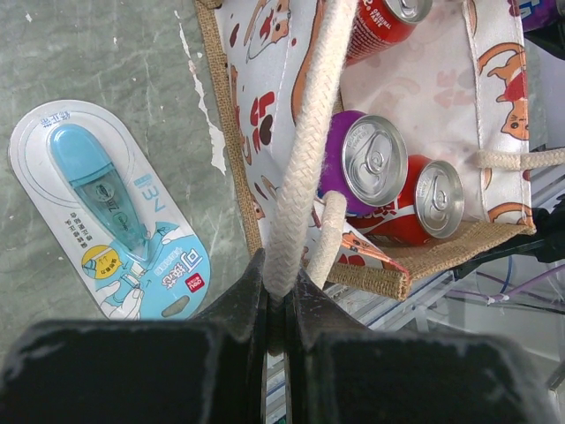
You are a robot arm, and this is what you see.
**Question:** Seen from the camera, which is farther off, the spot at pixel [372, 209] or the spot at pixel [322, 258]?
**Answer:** spot at pixel [372, 209]

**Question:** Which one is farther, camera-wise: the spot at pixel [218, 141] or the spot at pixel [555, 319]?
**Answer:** spot at pixel [555, 319]

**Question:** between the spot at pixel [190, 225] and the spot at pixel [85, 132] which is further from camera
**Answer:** spot at pixel [190, 225]

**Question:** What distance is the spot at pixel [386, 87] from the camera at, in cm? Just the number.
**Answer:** 29.6

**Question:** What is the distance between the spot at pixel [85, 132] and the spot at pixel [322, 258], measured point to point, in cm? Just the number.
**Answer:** 16.3

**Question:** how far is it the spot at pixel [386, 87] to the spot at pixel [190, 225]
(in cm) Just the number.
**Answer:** 20.1

